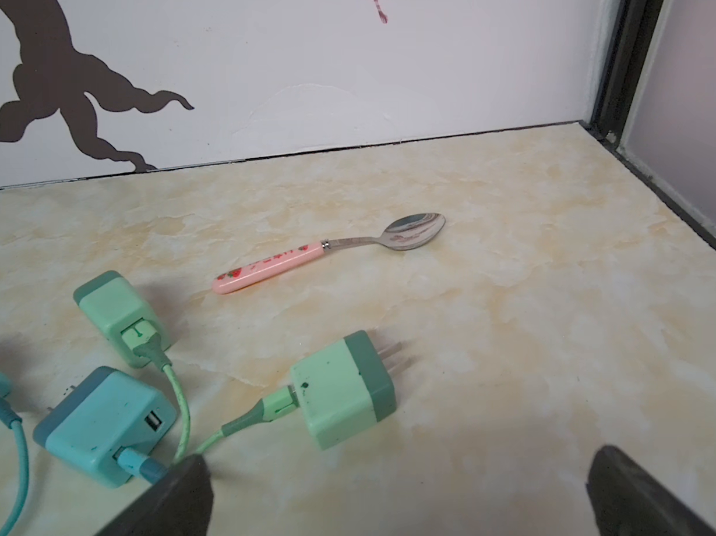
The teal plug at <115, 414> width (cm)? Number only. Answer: 5.0
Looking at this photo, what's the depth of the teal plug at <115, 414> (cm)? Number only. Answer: 19.3
